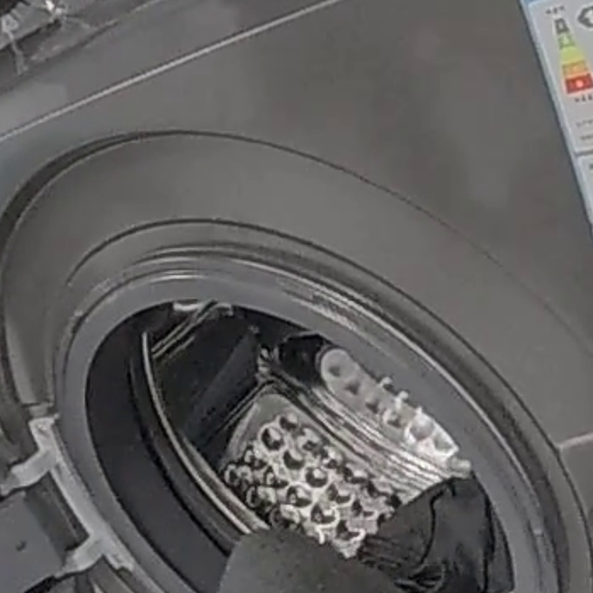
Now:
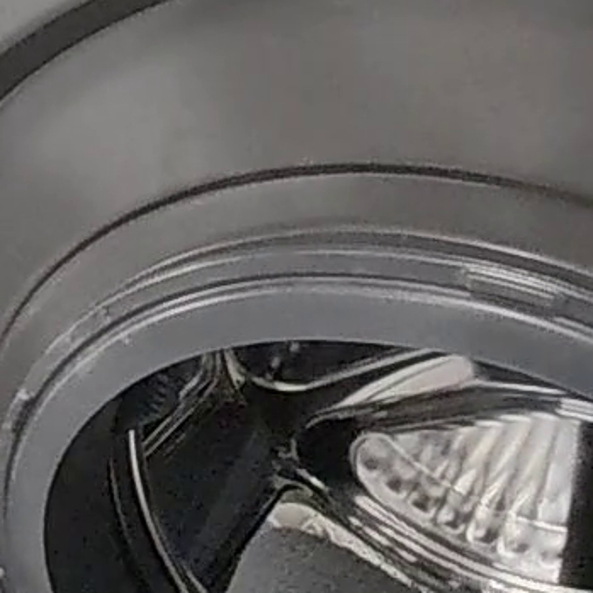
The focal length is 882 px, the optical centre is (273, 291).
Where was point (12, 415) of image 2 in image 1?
[70, 324]
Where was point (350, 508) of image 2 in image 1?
[314, 400]
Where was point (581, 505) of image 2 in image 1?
hidden
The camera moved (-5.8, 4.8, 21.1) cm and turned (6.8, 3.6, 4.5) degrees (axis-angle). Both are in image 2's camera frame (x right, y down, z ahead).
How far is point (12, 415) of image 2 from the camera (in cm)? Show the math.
In image 1: (70, 324)
Lens distortion: too large to triangulate
Depth ≈ 27.4 cm
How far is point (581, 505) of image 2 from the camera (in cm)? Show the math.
In image 1: hidden, so can't triangulate
Depth ≈ 56.8 cm
